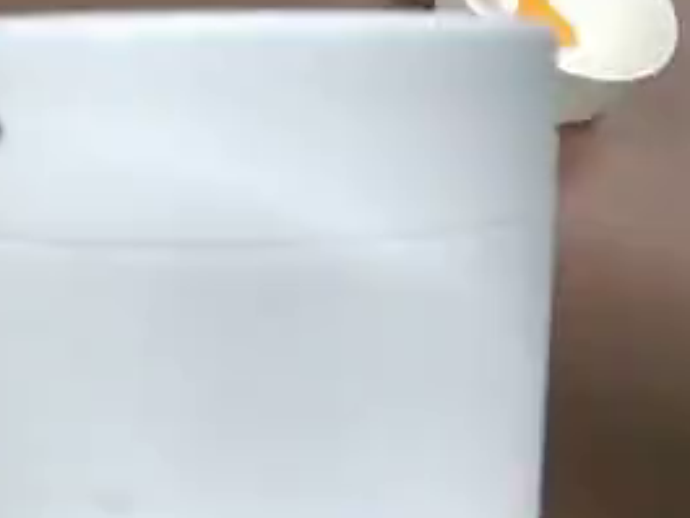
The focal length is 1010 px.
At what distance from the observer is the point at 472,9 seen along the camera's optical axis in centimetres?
46.2

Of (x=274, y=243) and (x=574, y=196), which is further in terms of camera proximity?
(x=574, y=196)

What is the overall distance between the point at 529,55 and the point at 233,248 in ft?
0.093

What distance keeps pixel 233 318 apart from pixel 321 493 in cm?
1.5

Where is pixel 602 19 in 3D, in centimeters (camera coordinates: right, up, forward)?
(12.9, 12.0, 51.3)

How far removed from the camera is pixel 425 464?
7.9 cm

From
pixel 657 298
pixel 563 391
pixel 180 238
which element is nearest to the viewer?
pixel 180 238

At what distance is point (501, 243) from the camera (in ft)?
0.262

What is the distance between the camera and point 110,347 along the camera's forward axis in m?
0.072

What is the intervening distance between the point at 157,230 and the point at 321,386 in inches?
0.64

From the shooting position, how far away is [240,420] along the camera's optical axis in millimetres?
73

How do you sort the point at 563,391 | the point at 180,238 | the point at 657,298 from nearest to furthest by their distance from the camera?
the point at 180,238 → the point at 563,391 → the point at 657,298

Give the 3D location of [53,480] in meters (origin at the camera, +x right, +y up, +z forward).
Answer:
(-0.022, -0.017, 0.077)

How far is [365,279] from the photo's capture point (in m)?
0.073

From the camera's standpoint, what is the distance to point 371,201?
0.237 ft

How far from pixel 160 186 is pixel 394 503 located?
1.20 inches

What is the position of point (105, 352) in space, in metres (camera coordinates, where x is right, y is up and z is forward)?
(-0.017, -0.007, 0.073)

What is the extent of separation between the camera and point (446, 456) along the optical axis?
0.080 m

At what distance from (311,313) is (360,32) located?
2.0 centimetres

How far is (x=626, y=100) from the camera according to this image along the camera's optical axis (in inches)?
20.58

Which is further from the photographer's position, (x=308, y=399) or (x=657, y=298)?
(x=657, y=298)

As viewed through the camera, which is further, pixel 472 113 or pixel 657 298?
pixel 657 298

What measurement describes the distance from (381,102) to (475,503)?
0.034 m
